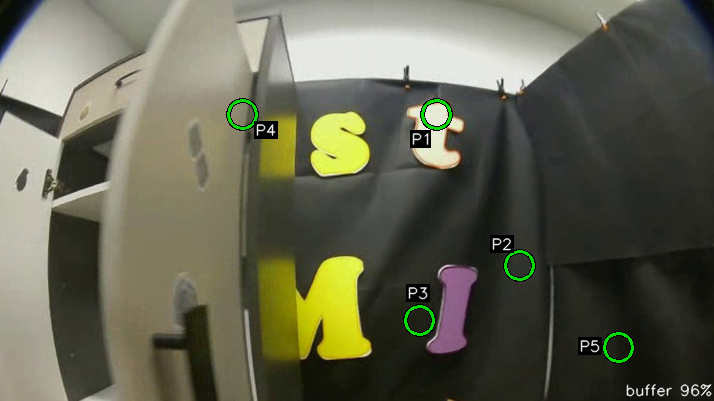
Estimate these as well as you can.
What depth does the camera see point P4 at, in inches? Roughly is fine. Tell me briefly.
Close to 16 inches.
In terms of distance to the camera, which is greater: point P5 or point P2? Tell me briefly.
Looks like point P2.
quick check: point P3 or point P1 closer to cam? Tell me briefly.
I'd say point P3.
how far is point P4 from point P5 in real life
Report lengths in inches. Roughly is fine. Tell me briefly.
My estimate is 44 inches.
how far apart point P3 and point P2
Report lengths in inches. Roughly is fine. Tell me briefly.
Approximately 16 inches.
